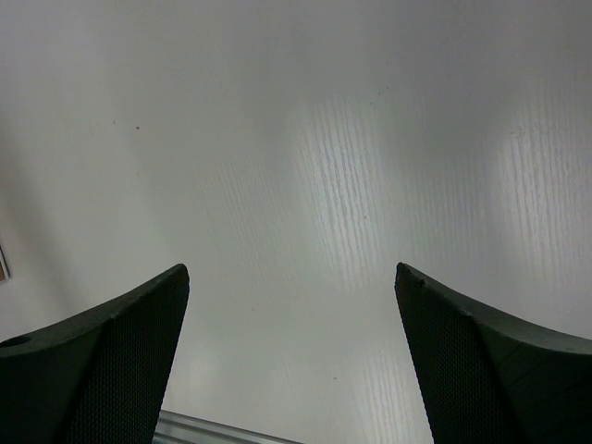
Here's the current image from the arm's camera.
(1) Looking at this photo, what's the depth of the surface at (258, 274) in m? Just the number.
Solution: 0.320
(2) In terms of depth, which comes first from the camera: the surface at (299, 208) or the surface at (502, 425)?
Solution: surface at (502, 425)
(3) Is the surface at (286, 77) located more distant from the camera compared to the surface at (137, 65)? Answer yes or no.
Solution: No
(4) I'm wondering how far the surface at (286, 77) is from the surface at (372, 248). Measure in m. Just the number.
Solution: 0.136
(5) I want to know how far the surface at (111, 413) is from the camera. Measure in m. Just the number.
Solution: 0.087
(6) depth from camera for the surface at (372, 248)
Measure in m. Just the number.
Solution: 0.265
